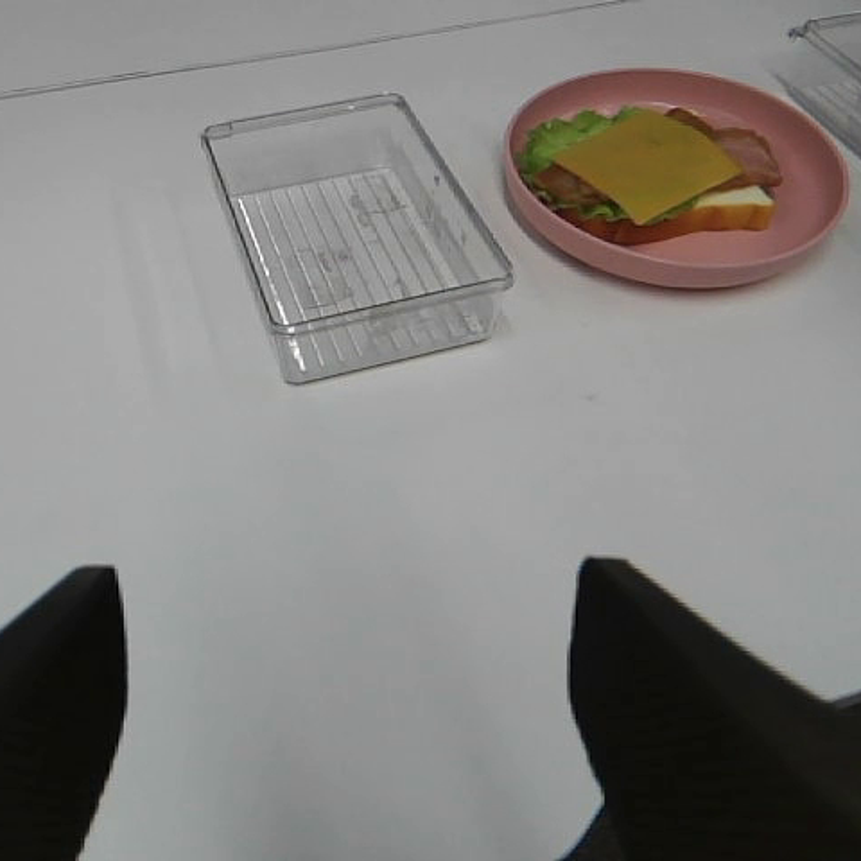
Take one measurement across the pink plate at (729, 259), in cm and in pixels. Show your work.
True span: about 20.3 cm
Endpoints: (505, 163), (848, 194)
Span in the image = sqrt((848 - 505)^2 + (194 - 163)^2) = 344 px
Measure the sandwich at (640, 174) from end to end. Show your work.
True span: about 16.0 cm
Endpoints: (521, 174), (781, 174)
Span in the image = 781 - 521 = 260 px
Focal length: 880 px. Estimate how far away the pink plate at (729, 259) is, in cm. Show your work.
Depth = focal length * true span / span in the image = 880 * 20.3 / 344 = 51.9 cm
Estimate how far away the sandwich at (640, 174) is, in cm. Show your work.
Depth = focal length * true span / span in the image = 880 * 16.0 / 260 = 54.2 cm
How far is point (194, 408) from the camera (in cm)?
46.8
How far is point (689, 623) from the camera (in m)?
0.098
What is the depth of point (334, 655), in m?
0.377
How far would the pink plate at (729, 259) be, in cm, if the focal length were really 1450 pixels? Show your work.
Depth = focal length * true span / span in the image = 1450 * 20.3 / 344 = 85.6 cm
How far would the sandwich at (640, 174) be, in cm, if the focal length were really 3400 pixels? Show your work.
Depth = focal length * true span / span in the image = 3400 * 16.0 / 260 = 209.2 cm
